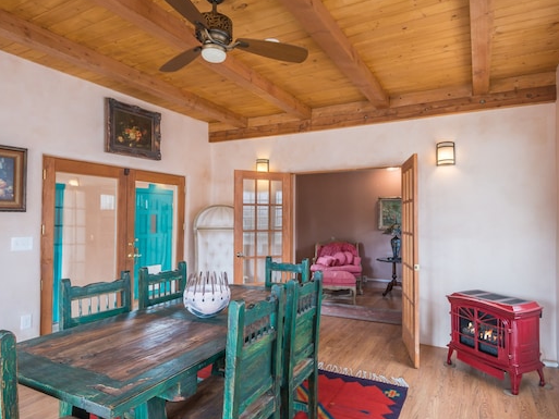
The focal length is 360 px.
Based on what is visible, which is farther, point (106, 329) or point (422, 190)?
point (422, 190)

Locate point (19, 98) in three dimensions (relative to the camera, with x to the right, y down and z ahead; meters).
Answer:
(-2.35, -1.01, 3.35)

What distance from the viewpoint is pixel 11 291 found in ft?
10.8

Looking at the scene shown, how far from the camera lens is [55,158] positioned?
364cm

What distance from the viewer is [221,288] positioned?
2.25m

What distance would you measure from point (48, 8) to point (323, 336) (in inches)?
154

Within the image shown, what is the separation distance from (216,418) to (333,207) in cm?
629

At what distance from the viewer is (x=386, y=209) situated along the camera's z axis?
7136 millimetres

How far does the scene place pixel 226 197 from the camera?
5408 mm

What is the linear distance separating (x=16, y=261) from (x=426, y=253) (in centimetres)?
404

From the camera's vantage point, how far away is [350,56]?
2.84 m

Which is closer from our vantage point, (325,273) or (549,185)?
(549,185)

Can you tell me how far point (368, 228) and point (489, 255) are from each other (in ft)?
12.3

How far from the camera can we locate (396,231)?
6.85m

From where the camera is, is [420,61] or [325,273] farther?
[325,273]

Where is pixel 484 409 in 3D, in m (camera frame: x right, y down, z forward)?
(1.50, 1.47, 2.55)

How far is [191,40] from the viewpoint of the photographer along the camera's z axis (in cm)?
273

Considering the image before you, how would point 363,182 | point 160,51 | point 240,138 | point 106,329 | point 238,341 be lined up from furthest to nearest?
point 363,182
point 240,138
point 160,51
point 106,329
point 238,341

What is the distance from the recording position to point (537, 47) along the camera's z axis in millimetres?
2892

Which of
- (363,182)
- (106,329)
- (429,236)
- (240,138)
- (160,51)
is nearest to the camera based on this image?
(106,329)

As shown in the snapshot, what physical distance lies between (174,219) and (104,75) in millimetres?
2035

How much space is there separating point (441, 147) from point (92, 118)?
12.4ft

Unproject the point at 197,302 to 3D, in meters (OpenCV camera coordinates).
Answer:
(-0.48, 0.55, 2.15)
